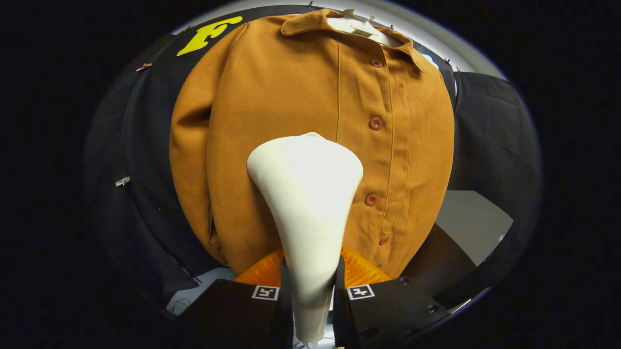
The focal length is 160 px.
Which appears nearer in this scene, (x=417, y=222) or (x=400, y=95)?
(x=400, y=95)

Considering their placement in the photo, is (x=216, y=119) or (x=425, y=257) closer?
(x=216, y=119)

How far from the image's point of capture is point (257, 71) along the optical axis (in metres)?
0.107

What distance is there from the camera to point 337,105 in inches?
5.42

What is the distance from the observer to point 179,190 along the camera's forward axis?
5.57 inches

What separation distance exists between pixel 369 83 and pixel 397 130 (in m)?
0.070

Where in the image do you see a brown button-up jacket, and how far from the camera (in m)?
(291, 111), 0.129 m

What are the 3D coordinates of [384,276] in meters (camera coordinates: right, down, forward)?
(0.046, 0.073, 0.079)

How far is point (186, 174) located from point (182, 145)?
0.037 metres

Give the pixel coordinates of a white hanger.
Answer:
[361, 24]

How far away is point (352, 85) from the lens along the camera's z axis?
0.435 ft

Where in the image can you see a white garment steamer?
(308, 194)

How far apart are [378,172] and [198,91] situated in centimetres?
22.7

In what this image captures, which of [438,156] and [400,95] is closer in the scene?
[400,95]

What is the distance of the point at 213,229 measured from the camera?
16.8cm

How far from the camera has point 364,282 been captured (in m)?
0.076

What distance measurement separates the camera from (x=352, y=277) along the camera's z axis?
0.083 metres

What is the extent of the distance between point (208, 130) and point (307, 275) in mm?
172

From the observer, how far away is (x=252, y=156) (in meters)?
0.131

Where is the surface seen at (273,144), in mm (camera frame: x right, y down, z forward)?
(-35, -36, 129)
